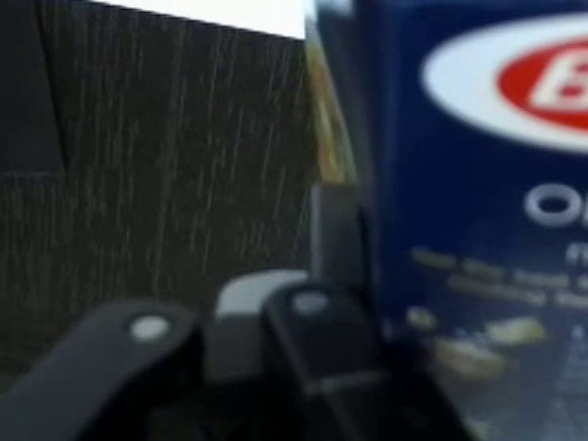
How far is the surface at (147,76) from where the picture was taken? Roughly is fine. Approx. 44 inches.
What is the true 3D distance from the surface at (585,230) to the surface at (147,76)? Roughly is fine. Approx. 42 inches.
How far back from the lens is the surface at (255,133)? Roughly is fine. Approx. 46 inches.
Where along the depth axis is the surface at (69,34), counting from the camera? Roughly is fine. Approx. 43 inches.
